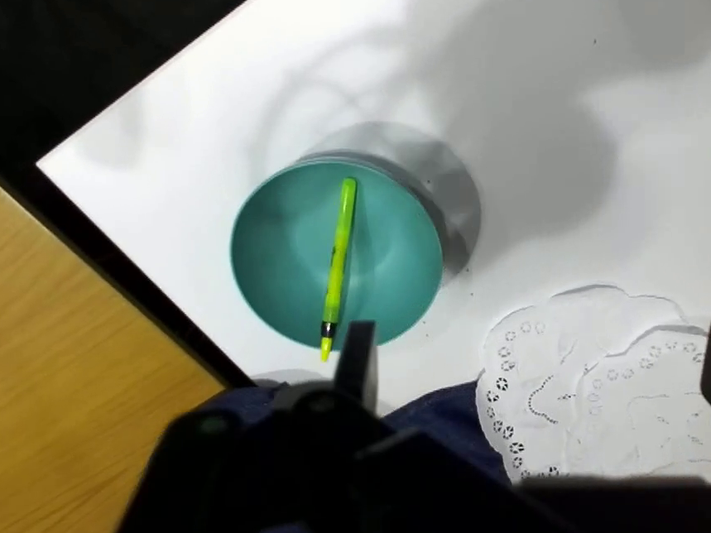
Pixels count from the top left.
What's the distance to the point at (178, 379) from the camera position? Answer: 24.5 inches
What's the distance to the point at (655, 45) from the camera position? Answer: 18.6 inches
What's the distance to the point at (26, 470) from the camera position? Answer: 26.7 inches
